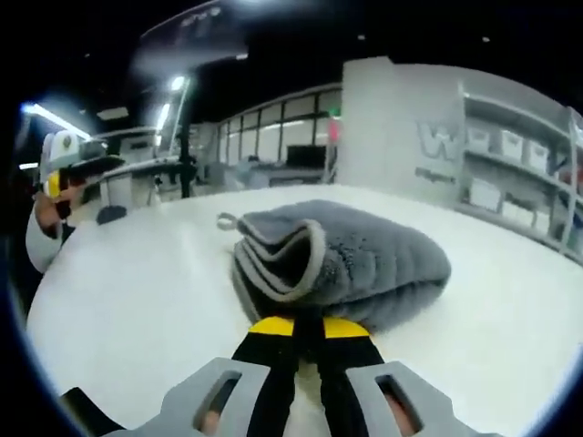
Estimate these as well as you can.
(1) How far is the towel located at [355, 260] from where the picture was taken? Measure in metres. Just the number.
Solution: 0.091
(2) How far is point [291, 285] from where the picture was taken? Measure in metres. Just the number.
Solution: 0.098
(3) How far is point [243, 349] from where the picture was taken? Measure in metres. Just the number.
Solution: 0.067
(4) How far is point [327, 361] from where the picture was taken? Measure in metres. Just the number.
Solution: 0.061
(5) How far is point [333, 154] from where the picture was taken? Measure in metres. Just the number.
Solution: 2.580
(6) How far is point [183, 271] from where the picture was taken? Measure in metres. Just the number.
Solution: 0.178
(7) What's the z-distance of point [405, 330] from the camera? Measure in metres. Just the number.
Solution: 0.121
